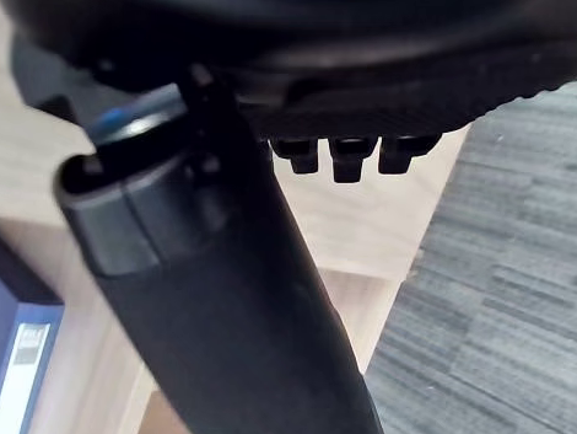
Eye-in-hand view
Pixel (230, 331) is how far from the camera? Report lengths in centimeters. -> 5.6 cm
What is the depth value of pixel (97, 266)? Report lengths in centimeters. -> 5.3 cm
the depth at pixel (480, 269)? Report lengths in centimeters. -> 54.9 cm
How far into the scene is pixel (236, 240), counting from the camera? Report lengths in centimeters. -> 5.4 cm
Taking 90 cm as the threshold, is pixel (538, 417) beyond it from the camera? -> no
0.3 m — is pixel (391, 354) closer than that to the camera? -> no
